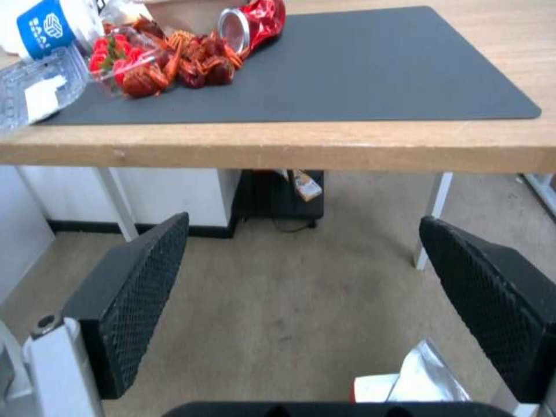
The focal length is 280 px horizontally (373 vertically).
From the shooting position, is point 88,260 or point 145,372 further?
point 88,260

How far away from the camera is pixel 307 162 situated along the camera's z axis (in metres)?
0.255

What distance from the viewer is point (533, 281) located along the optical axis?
3.06 inches

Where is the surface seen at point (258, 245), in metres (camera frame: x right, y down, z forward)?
(-0.091, 0.116, 1.208)

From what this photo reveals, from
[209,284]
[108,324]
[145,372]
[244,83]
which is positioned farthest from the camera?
[209,284]

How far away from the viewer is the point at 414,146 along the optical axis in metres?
0.233

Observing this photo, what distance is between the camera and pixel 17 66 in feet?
1.607

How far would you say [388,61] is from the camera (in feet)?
1.134

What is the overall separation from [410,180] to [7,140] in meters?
1.470

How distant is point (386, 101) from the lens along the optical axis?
11.11 inches

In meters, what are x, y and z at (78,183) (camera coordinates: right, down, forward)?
(-0.880, -0.088, 1.209)

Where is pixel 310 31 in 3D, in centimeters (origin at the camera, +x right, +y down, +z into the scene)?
(5.2, -22.7, 47.2)

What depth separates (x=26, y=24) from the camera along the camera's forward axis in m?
0.445

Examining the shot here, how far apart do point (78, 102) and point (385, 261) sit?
104.7cm

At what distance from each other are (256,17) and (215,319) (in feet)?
2.605

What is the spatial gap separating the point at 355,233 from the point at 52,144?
109.1cm

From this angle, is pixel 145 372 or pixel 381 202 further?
pixel 381 202

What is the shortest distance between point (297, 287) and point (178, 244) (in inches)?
38.72

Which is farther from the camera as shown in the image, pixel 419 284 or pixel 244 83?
pixel 419 284

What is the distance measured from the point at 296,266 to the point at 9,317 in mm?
1130

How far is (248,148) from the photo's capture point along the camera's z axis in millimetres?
259

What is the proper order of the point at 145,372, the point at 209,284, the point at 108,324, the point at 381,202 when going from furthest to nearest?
1. the point at 381,202
2. the point at 209,284
3. the point at 145,372
4. the point at 108,324

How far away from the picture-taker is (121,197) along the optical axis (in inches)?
45.37
